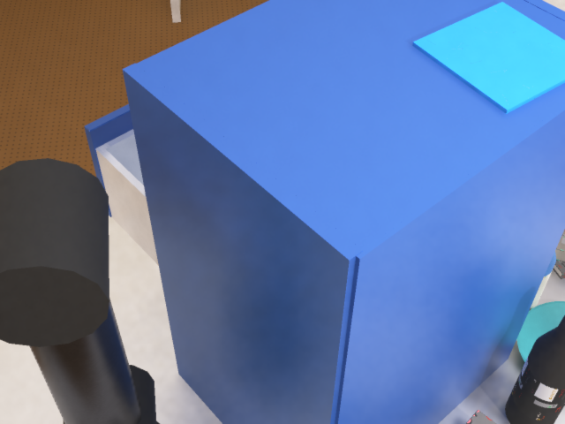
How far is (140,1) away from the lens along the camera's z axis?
3.129 metres

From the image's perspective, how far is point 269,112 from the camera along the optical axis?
58.5 centimetres

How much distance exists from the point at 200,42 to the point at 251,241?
18.2 cm

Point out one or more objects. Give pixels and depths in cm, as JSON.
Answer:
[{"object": "tile", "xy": [499, 56], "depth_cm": 62.9}]

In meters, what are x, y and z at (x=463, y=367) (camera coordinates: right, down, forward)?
(0.206, 0.177, 0.858)

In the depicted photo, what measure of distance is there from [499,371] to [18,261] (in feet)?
2.250

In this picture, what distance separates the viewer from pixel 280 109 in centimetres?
58.8

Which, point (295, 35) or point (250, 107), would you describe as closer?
point (250, 107)

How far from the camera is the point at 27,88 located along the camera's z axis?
274.1cm

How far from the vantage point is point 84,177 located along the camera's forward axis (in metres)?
0.588

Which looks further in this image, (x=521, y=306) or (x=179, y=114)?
(x=521, y=306)

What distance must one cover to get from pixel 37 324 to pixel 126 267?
0.544m

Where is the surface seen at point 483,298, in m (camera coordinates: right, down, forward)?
(0.198, 0.085, 0.744)

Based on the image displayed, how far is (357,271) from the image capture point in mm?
498

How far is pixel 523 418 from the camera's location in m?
0.909

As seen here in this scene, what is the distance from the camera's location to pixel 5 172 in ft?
1.887

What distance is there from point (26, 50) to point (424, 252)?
265.6cm

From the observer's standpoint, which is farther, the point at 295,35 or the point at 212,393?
the point at 212,393
